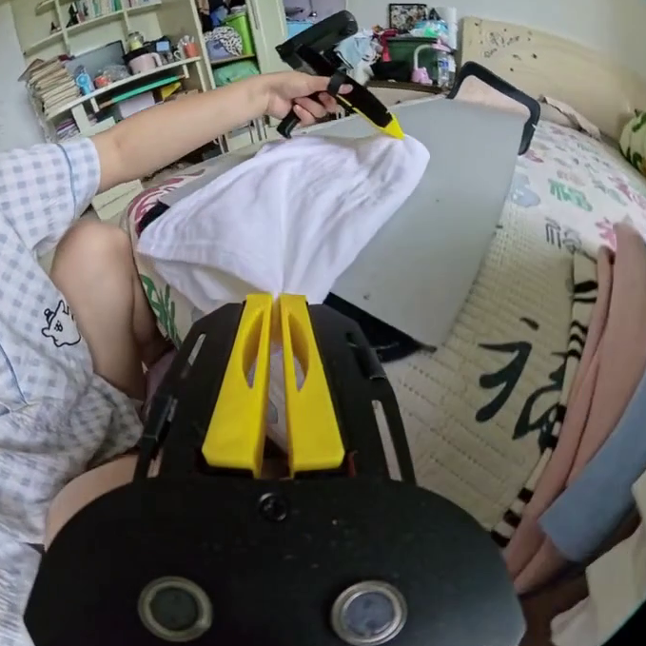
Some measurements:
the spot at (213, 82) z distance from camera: 61 inches
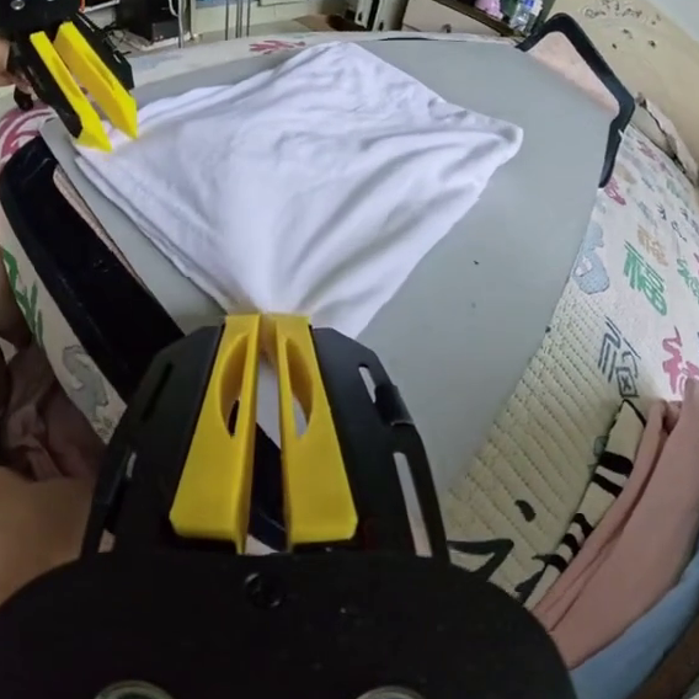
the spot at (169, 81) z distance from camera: 11 inches
